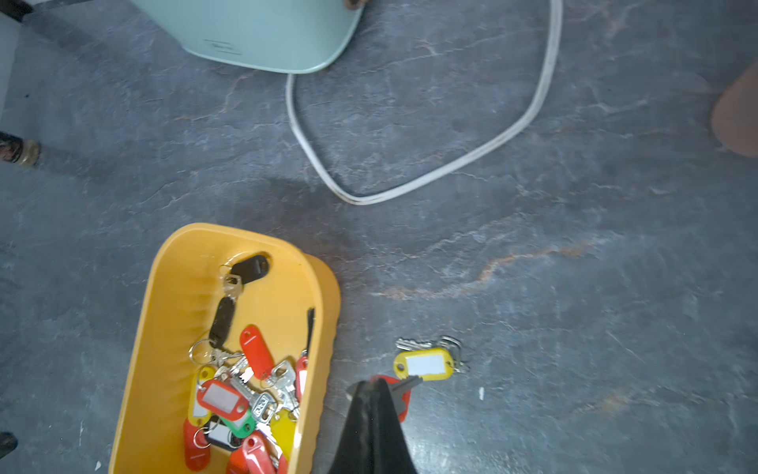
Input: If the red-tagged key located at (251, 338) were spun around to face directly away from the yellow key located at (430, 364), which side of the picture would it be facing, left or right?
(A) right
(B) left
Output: B
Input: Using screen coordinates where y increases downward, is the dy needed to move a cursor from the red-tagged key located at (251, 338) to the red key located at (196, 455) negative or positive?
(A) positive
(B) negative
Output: A
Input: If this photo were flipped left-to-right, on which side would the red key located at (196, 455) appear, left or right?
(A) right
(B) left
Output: A
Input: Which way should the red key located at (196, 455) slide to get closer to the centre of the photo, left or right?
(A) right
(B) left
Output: A
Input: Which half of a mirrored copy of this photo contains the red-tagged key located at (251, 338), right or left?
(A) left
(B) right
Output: B
